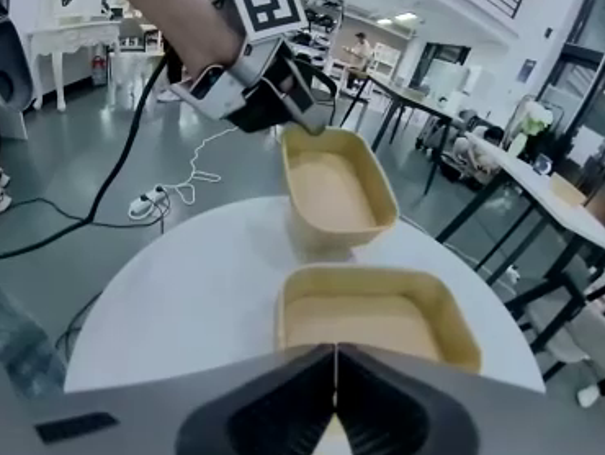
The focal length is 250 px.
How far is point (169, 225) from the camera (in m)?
1.098
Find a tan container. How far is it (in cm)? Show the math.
Location: (342, 197)
Edges: (290, 193), (383, 174)
Apparent size = √((383 - 290)² + (193 - 174)²) = 95 px
Real size ≈ 11.8 cm
Distance = focal length × real size / apparent size = 250 × 11.8 / 95 = 31.1 cm
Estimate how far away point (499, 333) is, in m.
0.287
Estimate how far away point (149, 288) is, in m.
0.195
